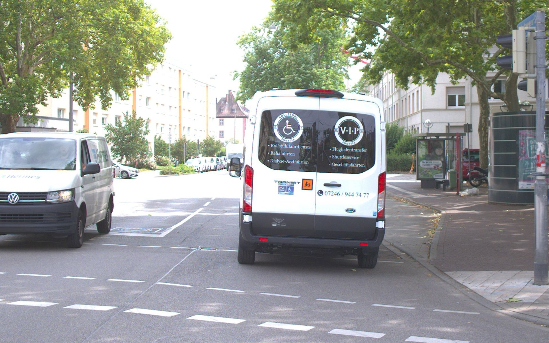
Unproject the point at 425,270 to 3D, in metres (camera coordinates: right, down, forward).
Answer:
(2.25, 1.50, 14.38)

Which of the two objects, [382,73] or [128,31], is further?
[128,31]

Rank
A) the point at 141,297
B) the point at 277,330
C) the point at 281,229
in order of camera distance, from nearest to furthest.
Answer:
the point at 277,330 → the point at 141,297 → the point at 281,229

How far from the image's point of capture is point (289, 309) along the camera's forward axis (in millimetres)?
9910

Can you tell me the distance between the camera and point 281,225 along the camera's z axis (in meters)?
12.6

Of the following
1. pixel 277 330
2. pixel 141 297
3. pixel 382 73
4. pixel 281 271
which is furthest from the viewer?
pixel 382 73

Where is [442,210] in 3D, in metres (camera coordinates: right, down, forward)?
(5.27, 1.32, 30.44)

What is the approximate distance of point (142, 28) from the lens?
51.3m

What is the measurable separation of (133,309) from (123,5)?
1703 inches

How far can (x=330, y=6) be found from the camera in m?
36.4

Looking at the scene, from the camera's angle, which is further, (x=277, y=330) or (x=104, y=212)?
(x=104, y=212)

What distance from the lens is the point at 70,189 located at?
1599cm

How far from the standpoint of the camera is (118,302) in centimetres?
1000

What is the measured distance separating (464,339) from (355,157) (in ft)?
14.2

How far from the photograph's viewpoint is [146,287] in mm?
11258

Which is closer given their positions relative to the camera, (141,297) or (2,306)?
(2,306)

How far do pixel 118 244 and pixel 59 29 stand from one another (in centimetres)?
4187

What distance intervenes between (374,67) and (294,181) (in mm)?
29313

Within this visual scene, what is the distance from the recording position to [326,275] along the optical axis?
43.5 ft

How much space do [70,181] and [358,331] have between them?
841 centimetres

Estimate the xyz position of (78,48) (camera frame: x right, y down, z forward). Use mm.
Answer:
(-10299, -6290, 52001)

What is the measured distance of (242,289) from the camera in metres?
11.5

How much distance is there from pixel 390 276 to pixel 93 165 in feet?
20.9
